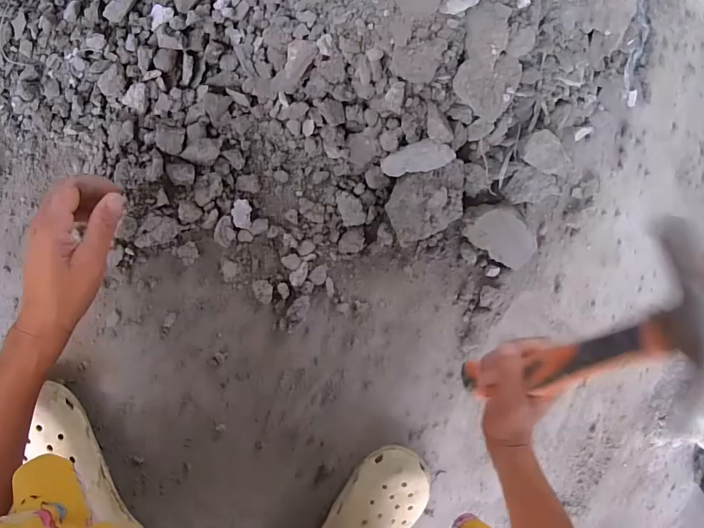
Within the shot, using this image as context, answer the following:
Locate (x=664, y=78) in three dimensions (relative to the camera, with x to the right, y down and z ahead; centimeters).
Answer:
(55.7, -36.1, 63.1)

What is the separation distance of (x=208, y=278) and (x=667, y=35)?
88.8 cm

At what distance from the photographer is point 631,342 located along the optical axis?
0.22 metres

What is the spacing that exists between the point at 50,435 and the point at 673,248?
0.49 metres

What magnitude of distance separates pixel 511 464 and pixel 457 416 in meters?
0.19

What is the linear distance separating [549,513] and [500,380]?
14.1 cm

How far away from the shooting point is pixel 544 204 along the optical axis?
0.55 meters

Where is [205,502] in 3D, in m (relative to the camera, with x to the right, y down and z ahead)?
(-0.171, 0.259, 0.431)

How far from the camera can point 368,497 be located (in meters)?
0.46

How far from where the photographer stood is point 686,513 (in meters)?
0.96

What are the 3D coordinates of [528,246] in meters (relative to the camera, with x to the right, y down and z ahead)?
(0.214, -0.023, 0.520)

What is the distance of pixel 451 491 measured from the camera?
1.806 feet

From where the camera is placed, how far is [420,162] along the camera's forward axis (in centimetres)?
42.1

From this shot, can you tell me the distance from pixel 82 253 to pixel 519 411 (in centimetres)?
34.3

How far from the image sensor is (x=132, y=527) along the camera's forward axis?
36.8cm

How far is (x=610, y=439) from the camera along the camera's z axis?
69.4 centimetres

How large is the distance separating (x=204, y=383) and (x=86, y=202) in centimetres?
22.0

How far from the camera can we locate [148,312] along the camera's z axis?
15.64 inches
